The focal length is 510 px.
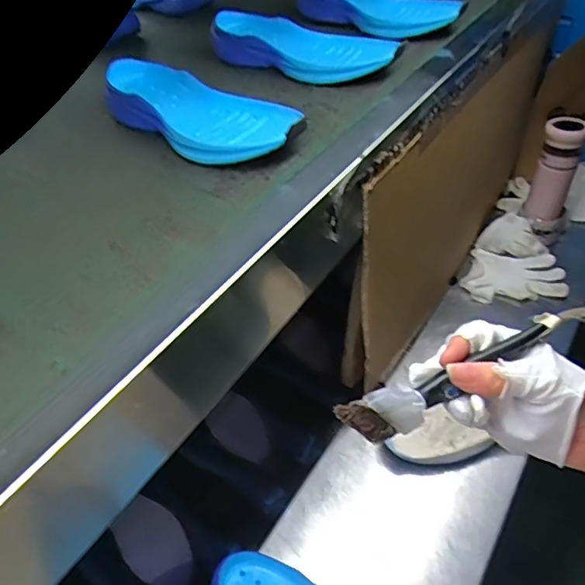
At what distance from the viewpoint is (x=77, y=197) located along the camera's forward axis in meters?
0.478

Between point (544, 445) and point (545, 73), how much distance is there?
93.1 cm

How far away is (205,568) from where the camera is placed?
67.3cm

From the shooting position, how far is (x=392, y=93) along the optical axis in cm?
57.8

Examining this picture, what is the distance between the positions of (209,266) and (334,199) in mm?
136

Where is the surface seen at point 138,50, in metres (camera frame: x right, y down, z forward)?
(-0.229, -0.360, 0.758)

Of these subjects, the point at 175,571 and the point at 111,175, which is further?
the point at 175,571

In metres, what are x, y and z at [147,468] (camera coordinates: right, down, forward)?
(-0.190, 0.229, 0.665)

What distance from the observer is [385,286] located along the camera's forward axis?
3.107 ft

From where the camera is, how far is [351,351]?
720 millimetres

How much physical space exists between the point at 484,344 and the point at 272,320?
0.531 metres

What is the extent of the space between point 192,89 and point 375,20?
1.145 ft

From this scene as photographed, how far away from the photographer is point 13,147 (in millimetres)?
558

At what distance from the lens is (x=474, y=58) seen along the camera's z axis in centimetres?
64.1

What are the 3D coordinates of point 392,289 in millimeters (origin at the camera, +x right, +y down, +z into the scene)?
(188, -7, 954)

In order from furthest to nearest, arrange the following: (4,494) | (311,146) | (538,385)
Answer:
(311,146) > (538,385) > (4,494)

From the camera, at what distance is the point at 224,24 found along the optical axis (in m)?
0.666

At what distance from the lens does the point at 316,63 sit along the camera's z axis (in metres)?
0.618

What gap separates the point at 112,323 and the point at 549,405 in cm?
28.5

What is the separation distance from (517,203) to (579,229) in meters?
0.136

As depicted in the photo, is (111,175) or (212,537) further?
(212,537)

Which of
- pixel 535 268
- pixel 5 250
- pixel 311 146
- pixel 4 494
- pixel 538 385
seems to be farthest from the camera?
pixel 535 268

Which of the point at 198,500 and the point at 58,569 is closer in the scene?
the point at 58,569
